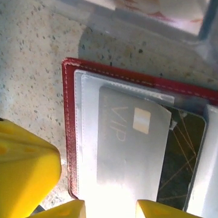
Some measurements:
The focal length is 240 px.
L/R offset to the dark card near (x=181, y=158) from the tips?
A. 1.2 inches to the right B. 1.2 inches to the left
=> A
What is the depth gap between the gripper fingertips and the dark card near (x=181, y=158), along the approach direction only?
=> 0.6 inches
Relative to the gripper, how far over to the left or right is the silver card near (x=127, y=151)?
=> 0.3 inches to the right
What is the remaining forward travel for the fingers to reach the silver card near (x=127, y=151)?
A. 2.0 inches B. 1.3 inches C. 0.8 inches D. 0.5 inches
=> B
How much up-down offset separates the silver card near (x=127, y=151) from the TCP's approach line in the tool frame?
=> 0.3 inches up
